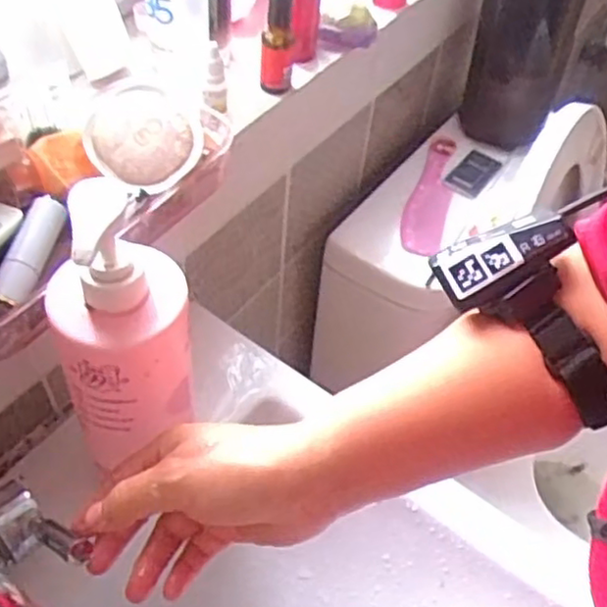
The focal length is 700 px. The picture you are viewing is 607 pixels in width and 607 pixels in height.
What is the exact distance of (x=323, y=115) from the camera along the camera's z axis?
0.682 metres

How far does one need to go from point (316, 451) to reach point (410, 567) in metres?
0.248

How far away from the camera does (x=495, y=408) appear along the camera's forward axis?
1.176 feet

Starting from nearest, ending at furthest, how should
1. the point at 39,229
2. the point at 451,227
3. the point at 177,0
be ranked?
the point at 39,229
the point at 177,0
the point at 451,227

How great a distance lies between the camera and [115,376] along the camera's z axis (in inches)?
15.64

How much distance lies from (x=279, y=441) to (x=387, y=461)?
56 mm

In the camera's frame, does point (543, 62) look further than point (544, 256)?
Yes

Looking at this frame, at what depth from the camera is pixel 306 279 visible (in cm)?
87.1

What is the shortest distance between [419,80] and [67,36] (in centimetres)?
40.8

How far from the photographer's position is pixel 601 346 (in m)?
0.355

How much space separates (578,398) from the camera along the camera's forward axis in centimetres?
36.0

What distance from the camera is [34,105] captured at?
1.619ft

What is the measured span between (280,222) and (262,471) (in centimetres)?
42.0

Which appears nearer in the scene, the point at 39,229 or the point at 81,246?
the point at 81,246

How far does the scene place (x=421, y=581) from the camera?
538 millimetres

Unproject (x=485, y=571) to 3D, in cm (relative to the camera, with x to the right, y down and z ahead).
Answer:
(13.6, 19.9, 51.7)

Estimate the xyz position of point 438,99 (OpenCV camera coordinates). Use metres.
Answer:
(0.179, -0.269, 0.923)

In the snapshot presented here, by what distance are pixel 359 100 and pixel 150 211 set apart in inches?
13.16

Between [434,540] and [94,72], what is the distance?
1.631 feet

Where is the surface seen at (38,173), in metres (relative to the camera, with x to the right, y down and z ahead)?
(-0.185, -0.091, 0.488)

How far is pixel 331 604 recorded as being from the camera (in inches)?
22.24

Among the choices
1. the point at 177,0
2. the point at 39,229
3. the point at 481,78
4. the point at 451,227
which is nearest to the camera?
the point at 39,229

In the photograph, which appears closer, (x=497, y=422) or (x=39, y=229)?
(x=497, y=422)
